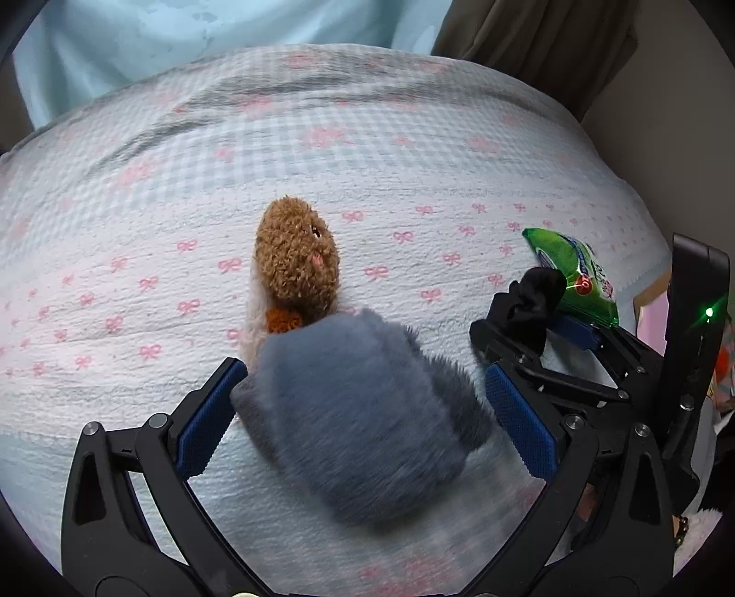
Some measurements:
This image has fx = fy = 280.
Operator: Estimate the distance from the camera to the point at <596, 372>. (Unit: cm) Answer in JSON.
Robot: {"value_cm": 17.7}
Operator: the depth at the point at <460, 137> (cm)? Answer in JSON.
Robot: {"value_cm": 29.9}
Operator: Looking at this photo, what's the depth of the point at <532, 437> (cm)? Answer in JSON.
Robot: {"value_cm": 6.8}
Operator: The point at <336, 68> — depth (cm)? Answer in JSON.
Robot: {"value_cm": 29.5}
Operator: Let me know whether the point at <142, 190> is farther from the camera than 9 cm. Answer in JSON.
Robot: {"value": true}
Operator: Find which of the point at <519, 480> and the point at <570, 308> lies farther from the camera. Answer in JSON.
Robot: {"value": "point at <570, 308>"}
